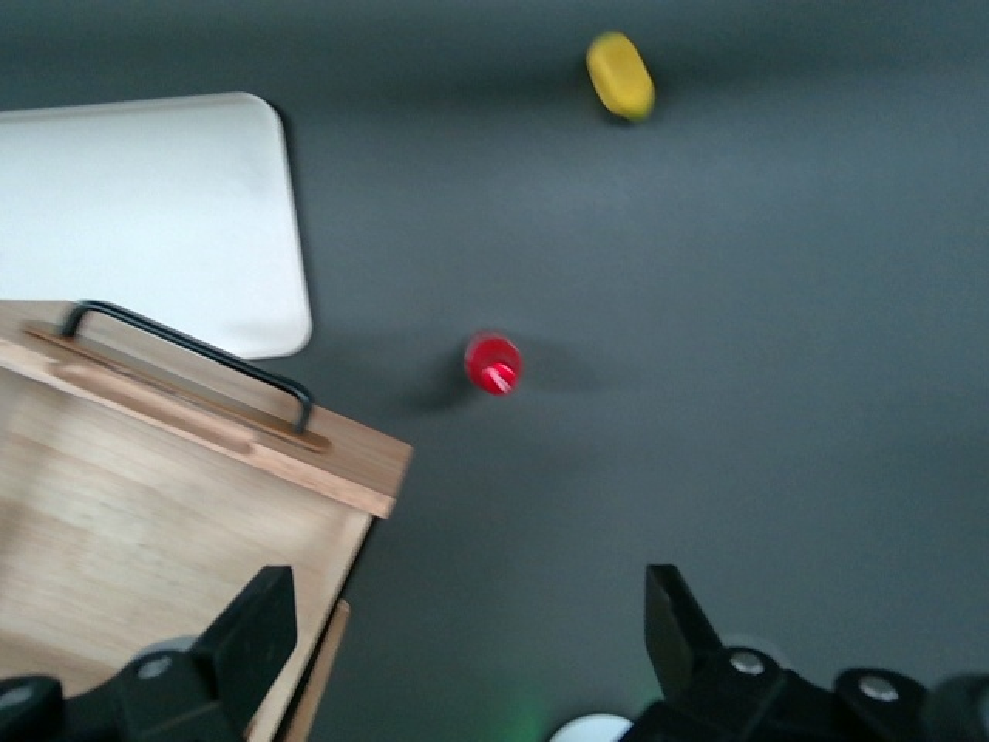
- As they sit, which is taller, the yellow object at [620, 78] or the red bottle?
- It's the red bottle.
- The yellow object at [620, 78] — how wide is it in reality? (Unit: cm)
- Around 5.4 centimetres, I'd say.
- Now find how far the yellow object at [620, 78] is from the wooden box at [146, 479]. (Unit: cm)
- About 56.9 centimetres, straight-line.
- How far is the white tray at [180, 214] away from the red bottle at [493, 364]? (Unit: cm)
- Looks like 39.1 centimetres.
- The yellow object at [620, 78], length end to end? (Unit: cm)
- That's around 9.2 centimetres.
